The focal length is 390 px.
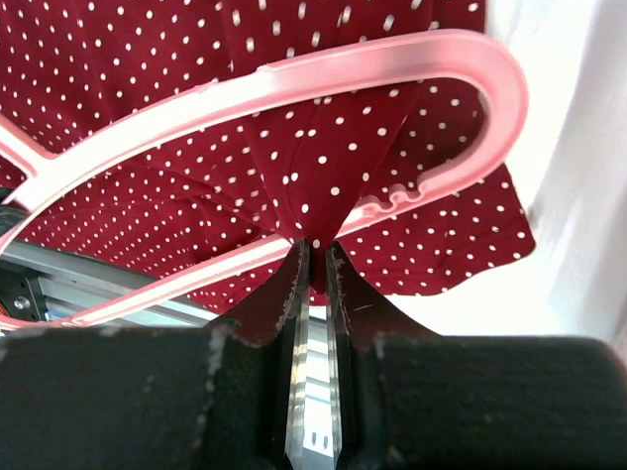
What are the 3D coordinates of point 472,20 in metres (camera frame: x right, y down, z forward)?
(0.067, -0.091, 0.169)

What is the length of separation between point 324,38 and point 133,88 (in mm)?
114

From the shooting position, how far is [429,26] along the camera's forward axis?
164 millimetres

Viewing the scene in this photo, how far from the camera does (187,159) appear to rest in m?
0.227

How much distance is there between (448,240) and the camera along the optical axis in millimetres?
221

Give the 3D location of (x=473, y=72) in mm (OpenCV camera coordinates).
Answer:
(68, -69, 170)

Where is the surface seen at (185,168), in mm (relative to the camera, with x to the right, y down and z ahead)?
(-73, -39, 230)

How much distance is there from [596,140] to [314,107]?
0.442ft

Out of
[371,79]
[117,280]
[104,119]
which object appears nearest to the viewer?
[371,79]

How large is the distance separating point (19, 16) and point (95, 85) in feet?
0.185

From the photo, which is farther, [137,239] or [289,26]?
[137,239]

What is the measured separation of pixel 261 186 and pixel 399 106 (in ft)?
0.280

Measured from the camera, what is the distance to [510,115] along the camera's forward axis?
0.180m

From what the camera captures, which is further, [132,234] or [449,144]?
[132,234]

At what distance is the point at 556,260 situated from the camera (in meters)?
0.227

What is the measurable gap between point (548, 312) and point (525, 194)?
0.277ft

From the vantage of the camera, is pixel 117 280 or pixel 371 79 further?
pixel 117 280

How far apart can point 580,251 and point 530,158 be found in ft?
0.215

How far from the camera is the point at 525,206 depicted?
0.213m

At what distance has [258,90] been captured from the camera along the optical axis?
16.7cm

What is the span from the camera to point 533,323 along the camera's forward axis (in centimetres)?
25.0

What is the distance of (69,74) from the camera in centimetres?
23.5

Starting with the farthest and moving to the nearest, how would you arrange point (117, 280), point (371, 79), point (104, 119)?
1. point (117, 280)
2. point (104, 119)
3. point (371, 79)
